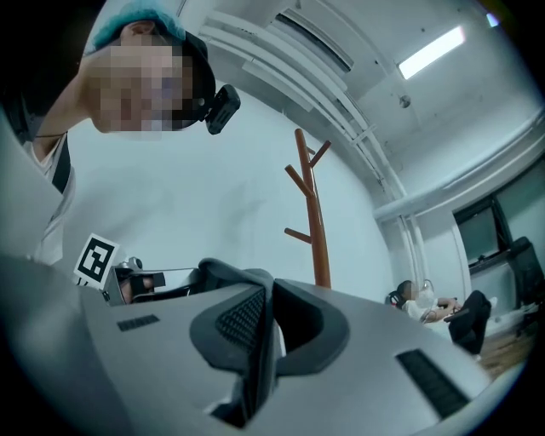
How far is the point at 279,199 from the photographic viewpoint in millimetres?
597

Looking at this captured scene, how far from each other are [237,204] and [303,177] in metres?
0.26

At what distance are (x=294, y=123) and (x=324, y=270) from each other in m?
1.37

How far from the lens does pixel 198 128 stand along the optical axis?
19.35 inches

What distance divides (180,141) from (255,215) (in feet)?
1.45

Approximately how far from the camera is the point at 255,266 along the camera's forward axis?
42.0 centimetres

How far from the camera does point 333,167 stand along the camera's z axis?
120.6 cm

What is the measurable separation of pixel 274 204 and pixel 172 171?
425mm

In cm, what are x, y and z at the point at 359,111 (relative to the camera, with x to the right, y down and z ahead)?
(107.3, -129.5, 113.8)

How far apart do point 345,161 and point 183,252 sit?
6.606ft

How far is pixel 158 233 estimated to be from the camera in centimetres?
29.3

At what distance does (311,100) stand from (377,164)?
4.586ft

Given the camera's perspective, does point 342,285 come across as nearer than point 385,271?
Yes

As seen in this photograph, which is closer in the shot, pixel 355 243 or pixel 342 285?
pixel 342 285

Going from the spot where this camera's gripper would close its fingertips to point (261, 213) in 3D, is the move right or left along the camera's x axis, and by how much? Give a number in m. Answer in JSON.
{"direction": "left", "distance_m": 0.037}

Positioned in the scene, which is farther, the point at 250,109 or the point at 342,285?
the point at 250,109

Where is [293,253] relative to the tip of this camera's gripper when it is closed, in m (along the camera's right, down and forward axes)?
(0.094, 0.104, 0.424)

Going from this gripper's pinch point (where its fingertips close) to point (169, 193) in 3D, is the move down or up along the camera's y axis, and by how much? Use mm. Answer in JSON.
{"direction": "up", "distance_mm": 127}

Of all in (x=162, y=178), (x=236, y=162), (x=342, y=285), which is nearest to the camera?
(x=162, y=178)

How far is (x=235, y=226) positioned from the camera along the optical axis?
1.420 ft

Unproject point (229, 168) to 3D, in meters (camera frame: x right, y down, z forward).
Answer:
(-0.182, -0.204, 0.505)

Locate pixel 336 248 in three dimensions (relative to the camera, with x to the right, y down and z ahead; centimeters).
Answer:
(39.3, 19.5, 73.1)

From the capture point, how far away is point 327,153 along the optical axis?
1.27 m

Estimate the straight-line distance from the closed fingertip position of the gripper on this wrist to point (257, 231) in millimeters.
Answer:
370

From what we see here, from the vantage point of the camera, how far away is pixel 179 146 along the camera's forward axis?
41.1 centimetres

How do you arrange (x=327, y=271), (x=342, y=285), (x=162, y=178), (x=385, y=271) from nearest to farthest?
(x=327, y=271) → (x=162, y=178) → (x=342, y=285) → (x=385, y=271)

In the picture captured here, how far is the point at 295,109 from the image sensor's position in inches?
51.14
